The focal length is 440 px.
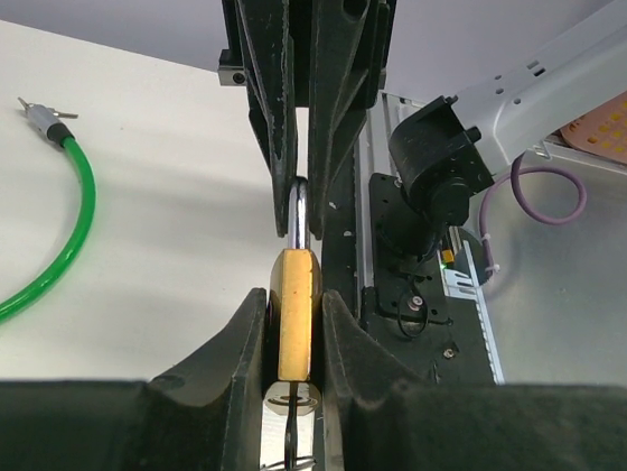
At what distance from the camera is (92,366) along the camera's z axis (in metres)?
0.31

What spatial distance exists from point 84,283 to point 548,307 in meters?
0.46

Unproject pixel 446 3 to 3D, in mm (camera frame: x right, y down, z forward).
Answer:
(180, -315, 597)

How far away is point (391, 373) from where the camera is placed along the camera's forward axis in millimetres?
79

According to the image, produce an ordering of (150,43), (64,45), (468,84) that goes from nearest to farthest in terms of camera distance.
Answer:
(64,45) < (150,43) < (468,84)

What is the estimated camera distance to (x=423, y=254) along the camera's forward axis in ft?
1.46

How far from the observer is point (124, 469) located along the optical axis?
3.4 cm

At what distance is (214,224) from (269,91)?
29.2 cm

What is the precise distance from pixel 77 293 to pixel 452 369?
1.059 ft

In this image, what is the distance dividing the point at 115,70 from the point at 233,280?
1.182ft

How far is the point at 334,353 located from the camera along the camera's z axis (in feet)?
0.30

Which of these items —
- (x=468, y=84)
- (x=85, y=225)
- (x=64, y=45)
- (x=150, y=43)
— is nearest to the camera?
(x=85, y=225)

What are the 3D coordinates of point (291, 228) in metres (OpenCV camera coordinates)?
(-0.008, -0.002, 0.150)

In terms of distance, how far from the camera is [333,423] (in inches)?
3.34

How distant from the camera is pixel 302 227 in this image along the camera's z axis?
0.15 meters

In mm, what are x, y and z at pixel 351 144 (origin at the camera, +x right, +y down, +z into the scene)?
(16, -40, 193)

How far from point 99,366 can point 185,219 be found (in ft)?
0.53

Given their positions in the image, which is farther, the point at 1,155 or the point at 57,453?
the point at 1,155

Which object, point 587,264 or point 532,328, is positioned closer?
point 532,328

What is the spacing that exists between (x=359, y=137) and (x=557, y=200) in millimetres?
290

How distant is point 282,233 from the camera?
164mm

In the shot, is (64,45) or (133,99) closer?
(133,99)

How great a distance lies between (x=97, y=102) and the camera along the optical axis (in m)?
0.51
